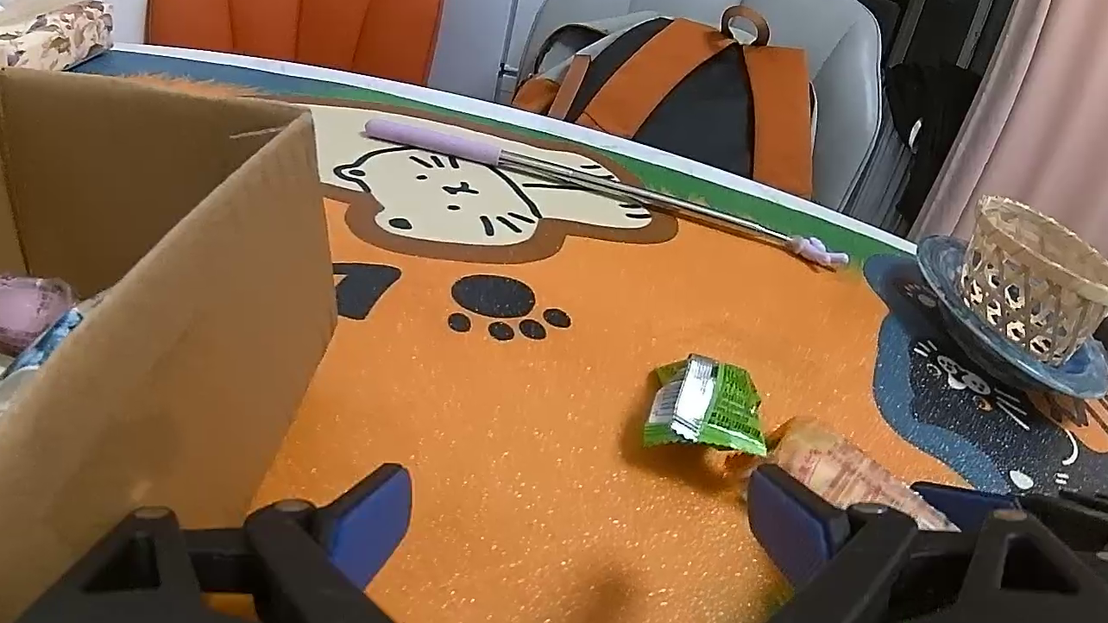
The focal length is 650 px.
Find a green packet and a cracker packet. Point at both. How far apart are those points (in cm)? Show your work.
Green packet: pixel (703, 405), depth ≈ 21.8 cm
Cracker packet: pixel (834, 464), depth ≈ 21.0 cm
Gap in the image plane ≈ 5.2 cm
Depth gap = 21.8 - 21.0 = 0.8 cm
Total distance = sqrt(gap in the image plane^2 + depth gap^2) = sqrt(5.2^2 + 0.8^2) = 5.3 cm
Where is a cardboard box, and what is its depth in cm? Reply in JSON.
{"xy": [156, 298], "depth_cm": 9.9}
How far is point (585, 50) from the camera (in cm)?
73.5
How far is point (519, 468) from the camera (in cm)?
21.2
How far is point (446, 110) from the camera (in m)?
0.449
